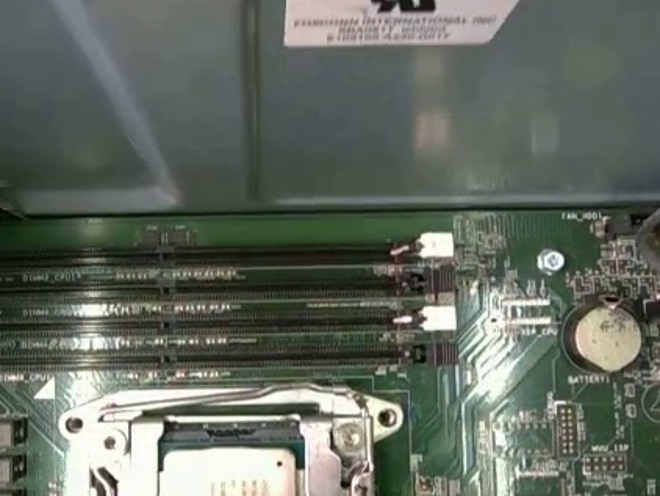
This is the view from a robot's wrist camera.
In camera coordinates, the cpu cover at x=351, y=445 has a depth of 177 millimeters.
The camera is separated from the case wall at x=78, y=61 by 98 millimeters.
The distance from the motherboard at x=515, y=468 to the cpu cover at x=351, y=445 is 52 millimeters.
Along the camera's viewing axis, the motherboard at x=515, y=468 is 188 millimeters out.
The camera sees point x=249, y=251 at a depth of 187 millimeters.
The z-distance from the camera to point x=158, y=440 is 171 millimeters.
The distance of the case wall at x=78, y=61 from point x=118, y=373 is about 107 millimeters.
